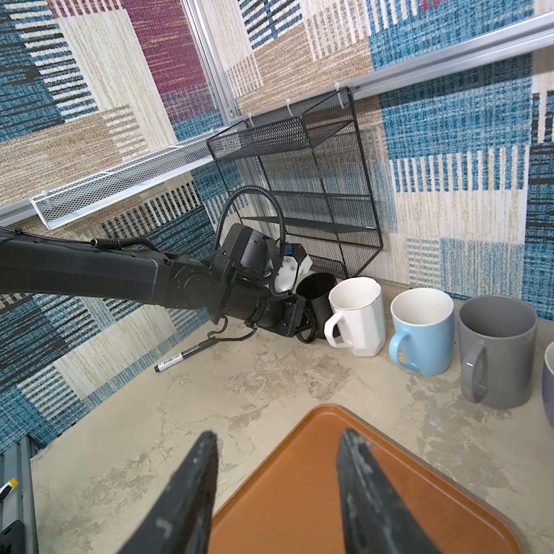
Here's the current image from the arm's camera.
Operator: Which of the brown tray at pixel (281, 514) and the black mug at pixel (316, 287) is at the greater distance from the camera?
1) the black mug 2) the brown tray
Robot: 1)
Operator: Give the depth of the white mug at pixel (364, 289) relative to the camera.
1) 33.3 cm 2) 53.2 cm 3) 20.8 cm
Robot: 2)
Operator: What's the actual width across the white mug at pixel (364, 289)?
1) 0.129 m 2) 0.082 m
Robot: 2)
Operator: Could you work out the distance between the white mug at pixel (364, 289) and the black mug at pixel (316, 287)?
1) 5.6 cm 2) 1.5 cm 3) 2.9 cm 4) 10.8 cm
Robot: 4)
